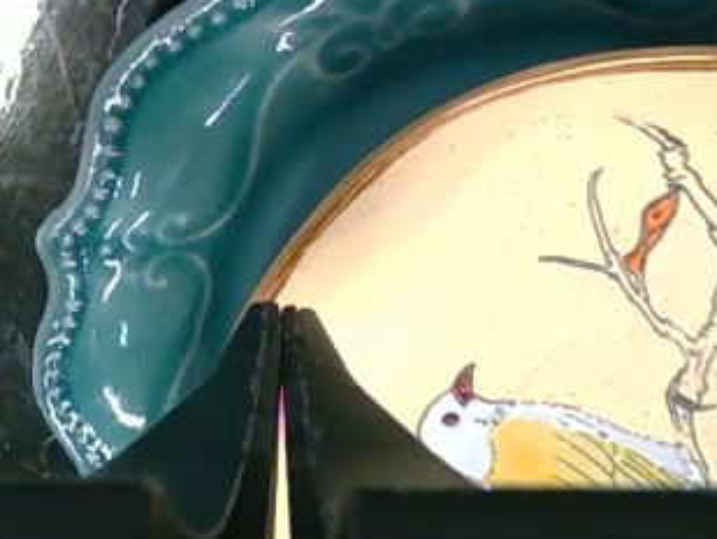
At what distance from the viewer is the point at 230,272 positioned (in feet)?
0.583

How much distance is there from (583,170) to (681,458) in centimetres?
7.4

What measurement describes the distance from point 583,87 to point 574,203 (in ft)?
0.076

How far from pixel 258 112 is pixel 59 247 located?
0.149 feet

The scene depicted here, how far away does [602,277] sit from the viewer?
0.178 m

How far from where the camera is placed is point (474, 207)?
6.61 inches

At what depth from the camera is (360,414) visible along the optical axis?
9.7 centimetres

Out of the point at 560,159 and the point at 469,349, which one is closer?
the point at 560,159

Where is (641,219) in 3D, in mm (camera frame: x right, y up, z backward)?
(52, 9, -172)

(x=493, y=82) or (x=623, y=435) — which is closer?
(x=493, y=82)

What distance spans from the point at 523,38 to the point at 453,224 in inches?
1.40

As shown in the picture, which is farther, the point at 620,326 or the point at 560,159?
the point at 620,326

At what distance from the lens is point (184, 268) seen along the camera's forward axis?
17.6 centimetres

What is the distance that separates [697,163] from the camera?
16.5 cm

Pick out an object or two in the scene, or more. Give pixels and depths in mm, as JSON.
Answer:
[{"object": "teal plate", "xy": [321, 84], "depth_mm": 161}, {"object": "cream plate", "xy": [715, 340], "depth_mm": 186}]

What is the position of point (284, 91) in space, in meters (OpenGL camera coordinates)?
(-0.013, 0.032, -0.159)

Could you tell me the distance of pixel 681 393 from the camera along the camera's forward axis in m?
0.192

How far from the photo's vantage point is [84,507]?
0.130 ft
